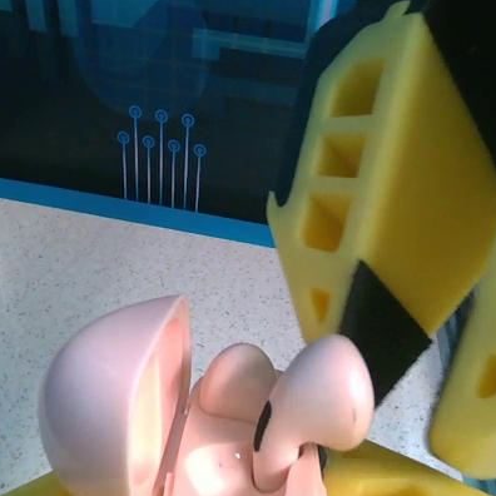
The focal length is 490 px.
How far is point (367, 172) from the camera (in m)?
0.08
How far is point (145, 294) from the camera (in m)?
0.56
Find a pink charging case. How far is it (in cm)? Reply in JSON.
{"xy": [134, 447], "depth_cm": 5.3}
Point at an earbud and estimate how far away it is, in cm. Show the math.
Location: (318, 403)
Edges: (255, 438), (368, 376)
Apparent size = √((368 − 255)² + (438 − 376)²) = 129 px
Real size ≈ 1.8 cm
Depth = focal length × real size / apparent size = 490 × 1.8 / 129 = 6.8 cm
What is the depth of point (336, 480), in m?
0.07
